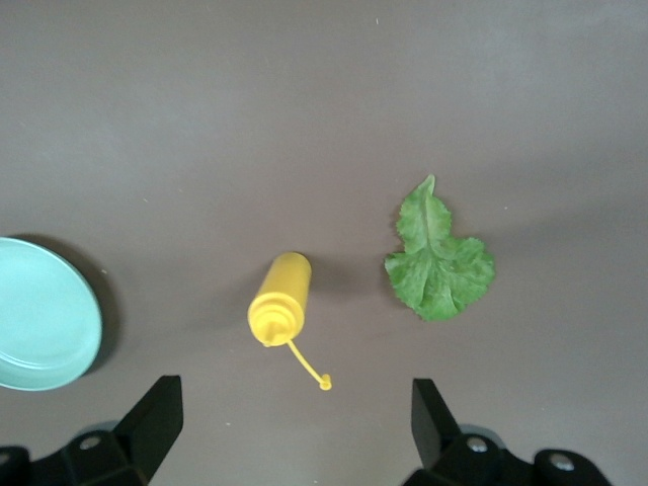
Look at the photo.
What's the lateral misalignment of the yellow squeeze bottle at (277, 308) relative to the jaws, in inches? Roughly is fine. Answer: 1 inch left
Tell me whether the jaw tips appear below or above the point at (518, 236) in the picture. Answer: Below
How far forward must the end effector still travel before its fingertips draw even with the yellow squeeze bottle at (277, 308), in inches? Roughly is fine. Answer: 6 inches
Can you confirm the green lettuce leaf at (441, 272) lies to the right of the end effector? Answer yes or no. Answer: Yes
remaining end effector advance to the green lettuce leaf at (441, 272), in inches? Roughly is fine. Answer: 11 inches
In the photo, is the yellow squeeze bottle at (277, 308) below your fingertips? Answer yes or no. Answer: No
